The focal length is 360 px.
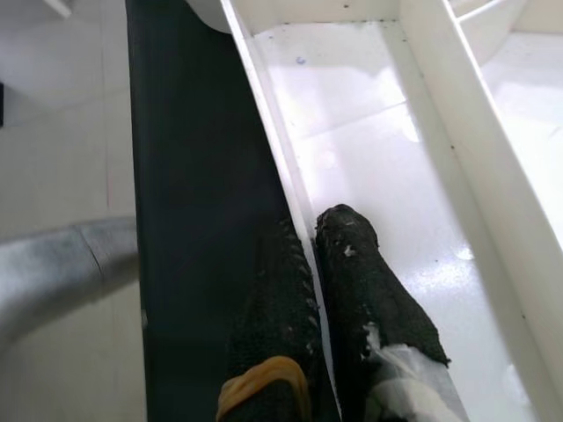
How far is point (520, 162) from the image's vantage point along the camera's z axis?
111 mm

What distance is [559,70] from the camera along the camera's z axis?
0.16 m

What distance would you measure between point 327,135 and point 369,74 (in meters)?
0.04

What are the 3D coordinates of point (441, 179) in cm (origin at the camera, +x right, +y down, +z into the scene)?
(6.2, -1.0, 13.8)

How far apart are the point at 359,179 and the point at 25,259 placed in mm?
305

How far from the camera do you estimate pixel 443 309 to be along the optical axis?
0.413ft

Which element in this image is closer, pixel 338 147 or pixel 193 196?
pixel 338 147

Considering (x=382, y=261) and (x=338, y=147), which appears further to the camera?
(x=338, y=147)

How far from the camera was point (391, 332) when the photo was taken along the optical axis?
0.185 ft

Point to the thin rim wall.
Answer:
[280, 162]

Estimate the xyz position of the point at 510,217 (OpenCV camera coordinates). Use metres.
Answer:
(0.078, 0.004, 0.120)

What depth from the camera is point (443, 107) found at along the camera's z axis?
14.3cm

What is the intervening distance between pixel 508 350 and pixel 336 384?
0.306 feet

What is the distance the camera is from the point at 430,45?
14.4 cm

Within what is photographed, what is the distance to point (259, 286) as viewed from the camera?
0.07 meters

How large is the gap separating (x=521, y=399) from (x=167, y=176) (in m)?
0.20

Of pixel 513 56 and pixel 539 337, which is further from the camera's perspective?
pixel 513 56

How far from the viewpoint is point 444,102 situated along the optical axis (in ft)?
0.47
